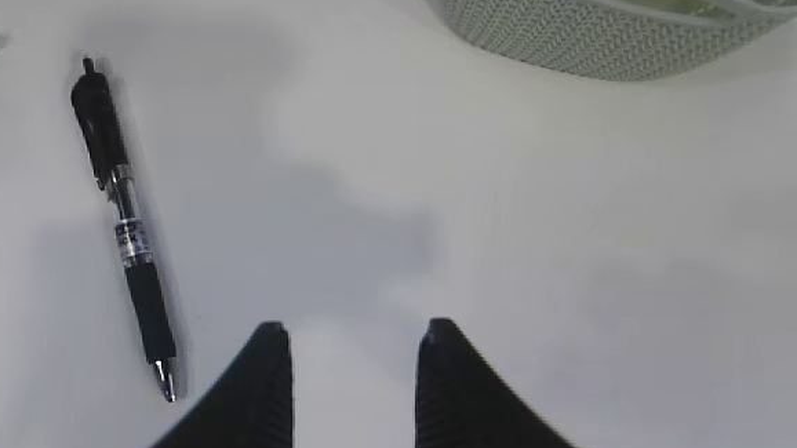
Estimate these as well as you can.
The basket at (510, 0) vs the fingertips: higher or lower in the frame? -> Higher.
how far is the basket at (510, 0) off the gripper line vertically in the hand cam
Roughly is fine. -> Up by 3 centimetres.
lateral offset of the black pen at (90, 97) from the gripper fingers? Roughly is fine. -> Left by 11 centimetres.
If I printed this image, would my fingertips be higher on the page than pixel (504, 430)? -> Yes.
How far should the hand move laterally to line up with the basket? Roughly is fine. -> Right by 7 centimetres.
